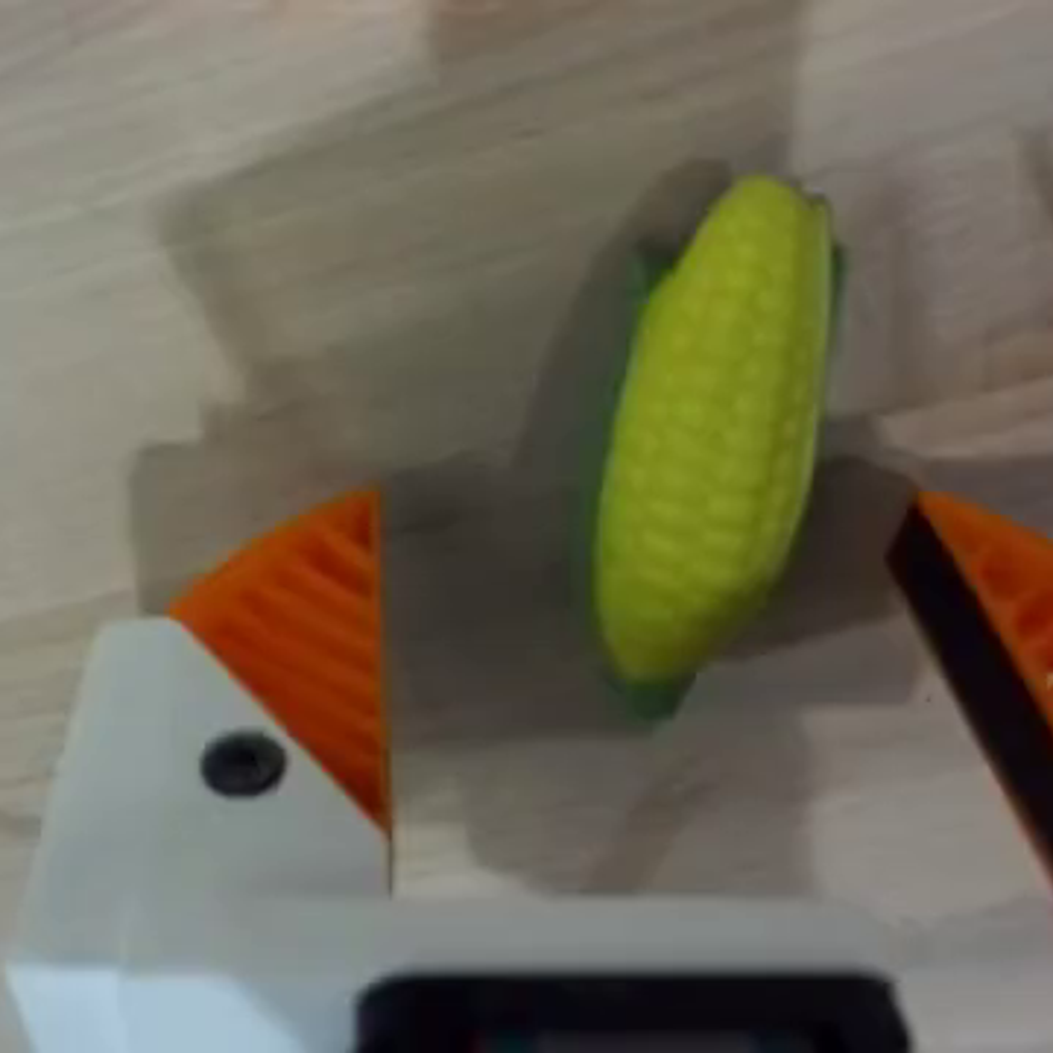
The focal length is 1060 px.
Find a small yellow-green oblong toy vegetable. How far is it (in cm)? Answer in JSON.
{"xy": [706, 469], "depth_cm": 16.0}
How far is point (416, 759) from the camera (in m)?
0.221
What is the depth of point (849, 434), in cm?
19.9
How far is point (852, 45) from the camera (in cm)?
17.6
